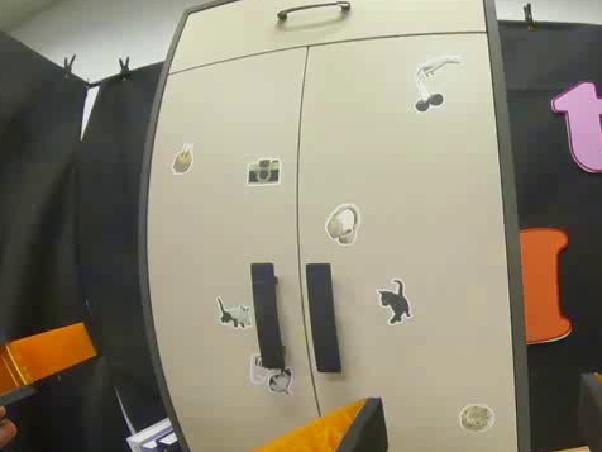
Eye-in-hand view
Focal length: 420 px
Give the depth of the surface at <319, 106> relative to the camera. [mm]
536 millimeters
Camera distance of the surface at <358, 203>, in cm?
49.8 centimeters
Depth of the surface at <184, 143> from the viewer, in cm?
62.1 centimeters
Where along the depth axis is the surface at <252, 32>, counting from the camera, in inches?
23.8 inches
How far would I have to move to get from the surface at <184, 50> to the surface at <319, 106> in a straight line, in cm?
32.9 centimeters
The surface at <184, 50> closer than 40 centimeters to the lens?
No
